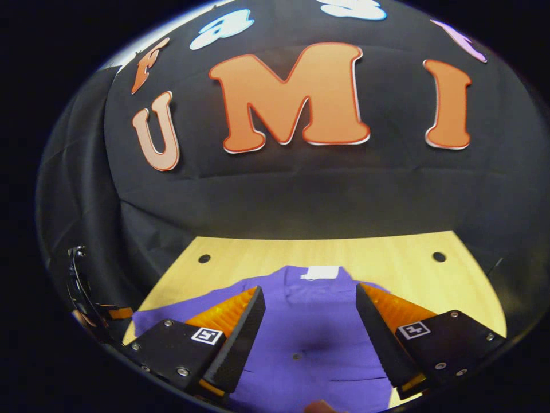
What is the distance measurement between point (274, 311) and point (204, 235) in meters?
0.529

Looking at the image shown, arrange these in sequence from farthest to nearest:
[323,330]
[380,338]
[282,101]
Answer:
[282,101], [323,330], [380,338]

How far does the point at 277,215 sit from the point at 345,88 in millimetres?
475

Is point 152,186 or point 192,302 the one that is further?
point 152,186

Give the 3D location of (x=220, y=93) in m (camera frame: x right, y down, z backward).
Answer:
(-0.152, -0.322, -0.372)

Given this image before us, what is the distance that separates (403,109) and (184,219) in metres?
0.879

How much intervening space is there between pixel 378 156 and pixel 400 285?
40.1 centimetres

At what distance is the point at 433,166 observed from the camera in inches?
13.78

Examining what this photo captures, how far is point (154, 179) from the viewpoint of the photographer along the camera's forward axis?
2.025ft

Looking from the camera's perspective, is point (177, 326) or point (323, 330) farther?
point (323, 330)

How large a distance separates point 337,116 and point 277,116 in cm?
13.8

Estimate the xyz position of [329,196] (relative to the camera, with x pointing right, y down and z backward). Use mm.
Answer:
(156, -33, -510)

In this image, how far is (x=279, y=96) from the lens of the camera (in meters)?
0.349

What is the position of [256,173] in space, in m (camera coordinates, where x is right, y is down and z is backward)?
(-0.053, -0.105, -0.512)

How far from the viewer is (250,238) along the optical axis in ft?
2.409

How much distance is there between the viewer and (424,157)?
1.132 ft

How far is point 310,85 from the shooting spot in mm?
316

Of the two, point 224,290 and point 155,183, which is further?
point 155,183

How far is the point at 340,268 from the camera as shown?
48.4 cm

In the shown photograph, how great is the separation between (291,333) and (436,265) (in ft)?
1.615

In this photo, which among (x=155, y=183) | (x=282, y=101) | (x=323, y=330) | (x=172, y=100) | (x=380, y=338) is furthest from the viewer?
(x=155, y=183)

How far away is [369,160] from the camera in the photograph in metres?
0.405

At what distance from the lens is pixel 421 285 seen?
33.8 cm
